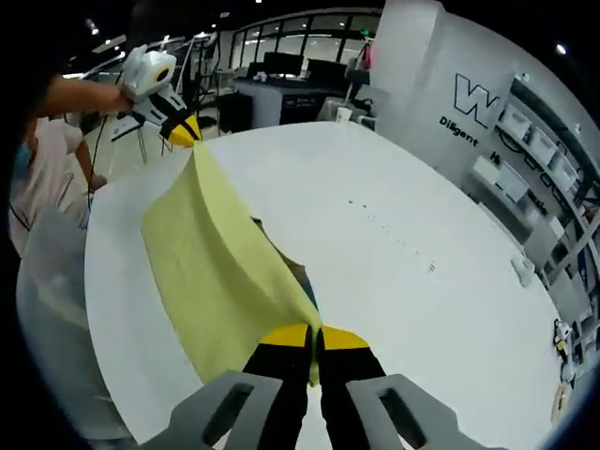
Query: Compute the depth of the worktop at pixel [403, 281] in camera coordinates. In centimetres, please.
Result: I'd estimate 31.6 cm.
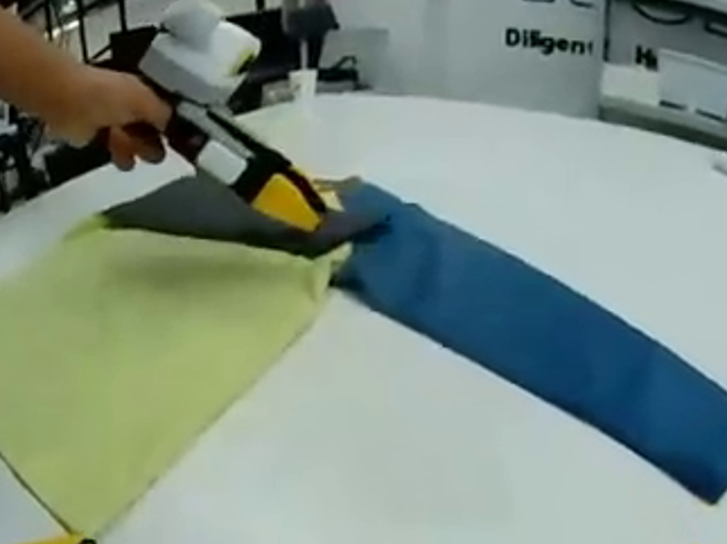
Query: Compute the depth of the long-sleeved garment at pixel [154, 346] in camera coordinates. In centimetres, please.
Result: I'd estimate 28.9 cm.
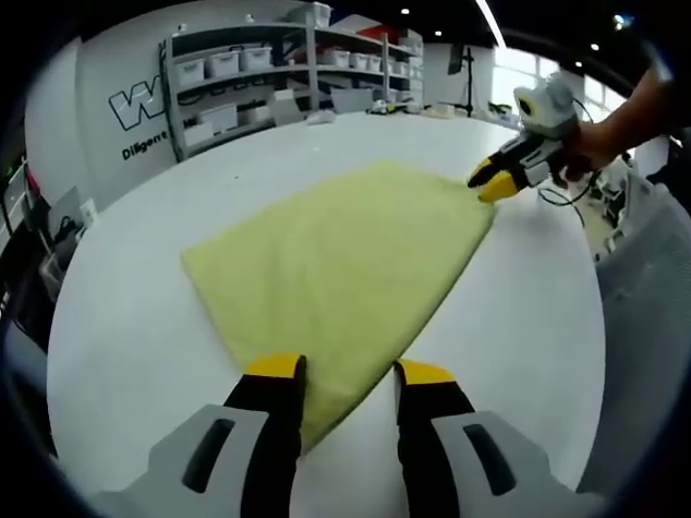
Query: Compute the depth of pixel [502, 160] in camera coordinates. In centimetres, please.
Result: I'd estimate 23.4 cm.
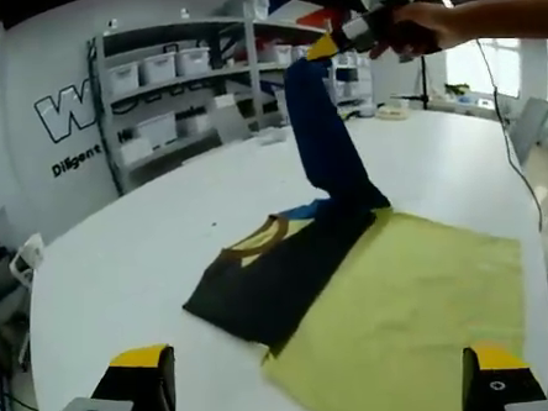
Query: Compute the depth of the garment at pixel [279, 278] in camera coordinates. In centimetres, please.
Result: I'd estimate 33.9 cm.
